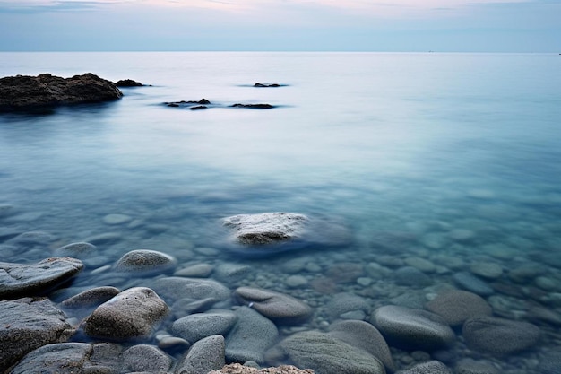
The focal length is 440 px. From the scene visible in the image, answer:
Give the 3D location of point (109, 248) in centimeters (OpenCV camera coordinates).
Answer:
(-190, 69, 494)

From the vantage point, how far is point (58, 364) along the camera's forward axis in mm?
2746

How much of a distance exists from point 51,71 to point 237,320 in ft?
182

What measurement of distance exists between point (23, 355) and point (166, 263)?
1.78 metres

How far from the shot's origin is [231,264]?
4.60m

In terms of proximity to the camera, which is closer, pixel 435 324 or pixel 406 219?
pixel 435 324

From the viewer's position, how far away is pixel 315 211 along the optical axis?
6.35m

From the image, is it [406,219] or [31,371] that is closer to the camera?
[31,371]

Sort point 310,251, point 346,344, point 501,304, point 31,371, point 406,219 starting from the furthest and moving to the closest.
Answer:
point 406,219 > point 310,251 > point 501,304 > point 346,344 > point 31,371

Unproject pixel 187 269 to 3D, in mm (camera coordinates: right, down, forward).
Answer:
(-929, 826, 4453)

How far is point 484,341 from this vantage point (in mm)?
3283

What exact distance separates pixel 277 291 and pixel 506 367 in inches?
75.1

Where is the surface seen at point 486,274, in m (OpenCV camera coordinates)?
(2.03, 0.87, 4.39)

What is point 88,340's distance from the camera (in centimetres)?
322

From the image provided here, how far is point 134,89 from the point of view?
91.8 feet

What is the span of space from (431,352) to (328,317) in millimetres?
828

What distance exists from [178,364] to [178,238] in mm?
2501

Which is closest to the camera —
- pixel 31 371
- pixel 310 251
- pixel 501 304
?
pixel 31 371

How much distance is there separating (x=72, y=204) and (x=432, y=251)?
508cm

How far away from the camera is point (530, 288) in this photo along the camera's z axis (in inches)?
162

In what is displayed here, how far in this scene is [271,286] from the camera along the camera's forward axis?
13.6 ft

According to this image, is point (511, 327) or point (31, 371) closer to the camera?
point (31, 371)

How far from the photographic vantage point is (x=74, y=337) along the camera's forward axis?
3.24m
